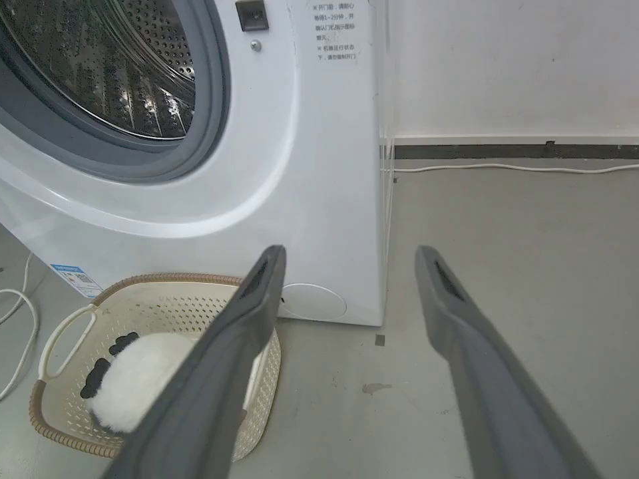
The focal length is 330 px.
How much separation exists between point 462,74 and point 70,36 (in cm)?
72.9

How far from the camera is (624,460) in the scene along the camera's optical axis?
0.38 metres

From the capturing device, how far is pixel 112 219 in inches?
19.05

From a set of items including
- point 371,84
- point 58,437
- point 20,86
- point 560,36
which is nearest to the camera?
point 371,84

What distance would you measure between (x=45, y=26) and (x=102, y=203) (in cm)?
24.4

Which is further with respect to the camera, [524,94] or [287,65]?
[524,94]

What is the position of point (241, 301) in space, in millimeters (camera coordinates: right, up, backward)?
(-21, -17, -89)

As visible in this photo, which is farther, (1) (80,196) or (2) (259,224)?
(1) (80,196)

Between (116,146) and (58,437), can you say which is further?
(116,146)

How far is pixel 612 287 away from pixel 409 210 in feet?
1.36

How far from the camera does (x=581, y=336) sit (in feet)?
1.65

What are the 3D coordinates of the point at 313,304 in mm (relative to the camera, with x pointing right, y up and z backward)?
(-9, -104, -523)

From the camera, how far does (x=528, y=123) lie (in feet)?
2.47

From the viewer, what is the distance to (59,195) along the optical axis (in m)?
0.48

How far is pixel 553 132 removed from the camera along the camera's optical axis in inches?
29.57

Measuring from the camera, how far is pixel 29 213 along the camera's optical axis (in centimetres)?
49.8

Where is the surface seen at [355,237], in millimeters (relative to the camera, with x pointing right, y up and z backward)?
(43, 2, -388)

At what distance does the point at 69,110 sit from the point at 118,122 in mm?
59

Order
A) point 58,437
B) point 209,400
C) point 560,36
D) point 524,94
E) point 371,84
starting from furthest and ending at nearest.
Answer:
point 524,94
point 560,36
point 58,437
point 371,84
point 209,400

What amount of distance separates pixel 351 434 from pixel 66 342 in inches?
22.83

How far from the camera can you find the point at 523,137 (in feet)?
2.54

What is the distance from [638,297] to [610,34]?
52.6cm

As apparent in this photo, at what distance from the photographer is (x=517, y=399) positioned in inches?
2.35
